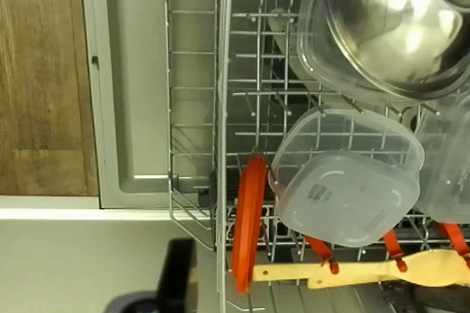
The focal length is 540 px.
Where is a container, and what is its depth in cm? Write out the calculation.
Position in the image: (348, 157)
Edges: (277, 152), (416, 199)
Apparent size = √((416 - 277)² + (199 - 152)²) = 147 px
Actual size ≈ 16.4 cm
Depth = focal length · actual size / apparent size = 540 · 16.4 / 147 = 60.2 cm
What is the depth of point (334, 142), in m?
0.596
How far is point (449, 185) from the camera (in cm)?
63.3
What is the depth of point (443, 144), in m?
0.607
